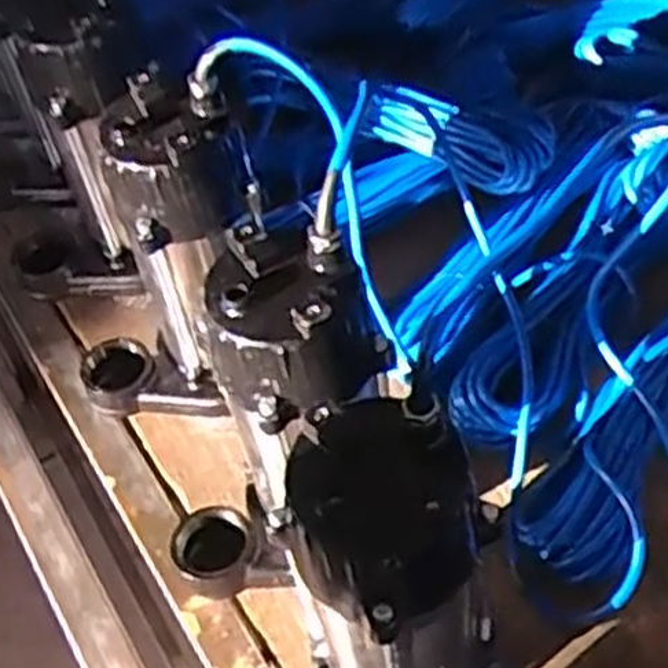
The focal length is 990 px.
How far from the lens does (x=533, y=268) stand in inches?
32.63

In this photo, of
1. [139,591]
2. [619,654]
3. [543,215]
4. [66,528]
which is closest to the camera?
[619,654]

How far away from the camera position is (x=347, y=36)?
1117 mm

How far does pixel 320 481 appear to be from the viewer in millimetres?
453

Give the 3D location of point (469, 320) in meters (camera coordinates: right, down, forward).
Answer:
(0.109, -0.010, 0.792)

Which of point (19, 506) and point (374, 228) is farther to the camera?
point (374, 228)

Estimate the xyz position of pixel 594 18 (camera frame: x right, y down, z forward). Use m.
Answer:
(0.269, -0.325, 1.033)

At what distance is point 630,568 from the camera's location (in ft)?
2.08

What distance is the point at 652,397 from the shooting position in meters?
0.73

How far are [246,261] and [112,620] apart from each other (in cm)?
30.9

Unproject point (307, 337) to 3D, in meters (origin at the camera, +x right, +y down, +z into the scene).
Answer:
(-0.014, 0.002, 0.511)

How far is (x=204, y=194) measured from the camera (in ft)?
2.09

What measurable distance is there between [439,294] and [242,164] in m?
0.26

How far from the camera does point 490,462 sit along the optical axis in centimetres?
74.9

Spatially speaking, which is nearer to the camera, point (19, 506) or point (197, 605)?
point (197, 605)

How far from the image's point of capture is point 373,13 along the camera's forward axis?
1.12 m

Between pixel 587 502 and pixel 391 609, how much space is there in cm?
27.1

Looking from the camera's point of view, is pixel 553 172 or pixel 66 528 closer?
pixel 66 528

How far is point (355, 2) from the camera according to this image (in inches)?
44.20

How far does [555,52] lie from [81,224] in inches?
19.95

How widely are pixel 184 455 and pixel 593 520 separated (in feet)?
1.06

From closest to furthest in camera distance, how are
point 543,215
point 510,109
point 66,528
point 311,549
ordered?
point 311,549 < point 66,528 < point 543,215 < point 510,109

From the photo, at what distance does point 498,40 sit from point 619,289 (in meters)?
0.35
